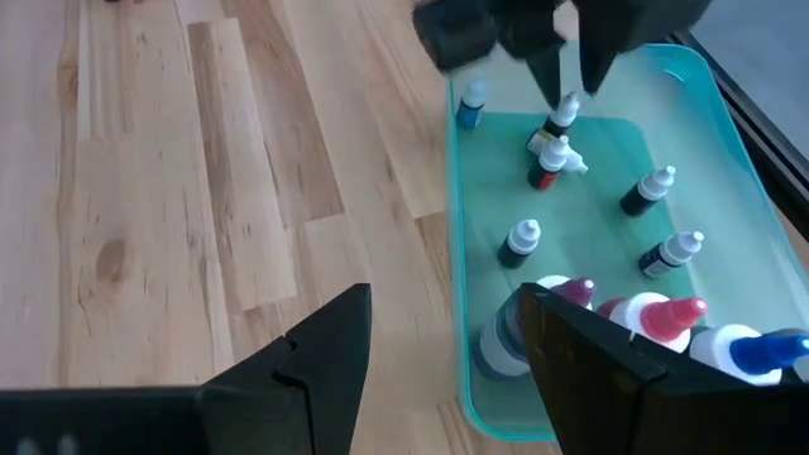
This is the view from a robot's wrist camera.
Gripper yanks the bottle at pixel x=673, y=252 sideways, camera view: which way does it go, left or right? left
Does the bottle at pixel x=673, y=252 lie within pixel columns width / 2 to width? yes
If you guide a person sharing the camera's view toward the tray at pixel x=652, y=124 by clock directions, with 12 straight ahead, is it closer to 9 o'clock or 3 o'clock? 3 o'clock
